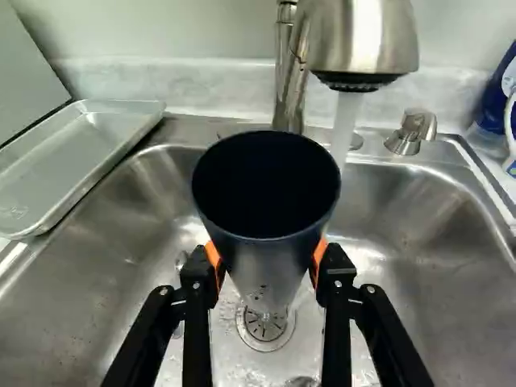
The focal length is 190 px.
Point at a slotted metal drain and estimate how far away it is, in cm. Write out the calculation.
Pixel: (266, 332)
Opposite edges: (236, 326), (292, 333)
Span in the image = √((292 - 236)² + (333 - 326)²) = 56 px
Physical span ≈ 10.0 cm
Distance from the camera = focal length · physical span / span in the image = 190 · 10.0 / 56 = 33.9 cm
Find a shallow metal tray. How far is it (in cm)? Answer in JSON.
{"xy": [51, 165], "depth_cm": 32.2}
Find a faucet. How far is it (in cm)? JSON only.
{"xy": [357, 44], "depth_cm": 7.8}
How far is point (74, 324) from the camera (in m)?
0.267
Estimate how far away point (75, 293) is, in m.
0.266
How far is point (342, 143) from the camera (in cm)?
11.6
